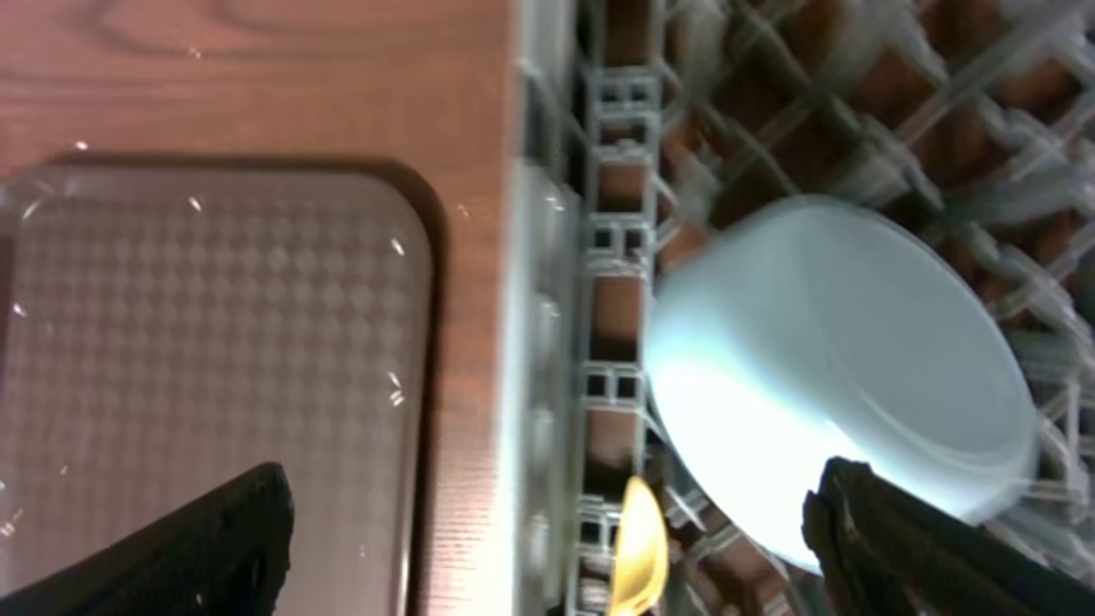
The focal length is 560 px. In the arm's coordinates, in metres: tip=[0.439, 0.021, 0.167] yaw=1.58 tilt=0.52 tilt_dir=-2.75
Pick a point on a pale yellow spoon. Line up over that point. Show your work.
Pale yellow spoon: pixel (640, 570)
Where the gripper would land: (617, 401)
Gap right in the picture ≈ 0.011 m
Gap up in the picture ≈ -0.067 m
Picture right, in the arm's axes = (cos(yaw), sin(yaw)) = (cos(1.58), sin(1.58)) = (-0.009, 1.000)
Picture up, in the arm's axes = (-sin(yaw), cos(yaw)) = (-1.000, -0.009)
Move = gap right * picture right + gap up * picture up = 0.011 * (-0.009, 1.000) + (-0.067) * (-1.000, -0.009) = (0.067, 0.012) m
New position = tip + move = (0.439, 0.021) + (0.067, 0.012) = (0.506, 0.033) m
Distance to move = sqrt(0.067^2 + 0.012^2) = 0.068 m
Lined up before moving (within 0.02 m)? 0.068 >= 0.02, so no
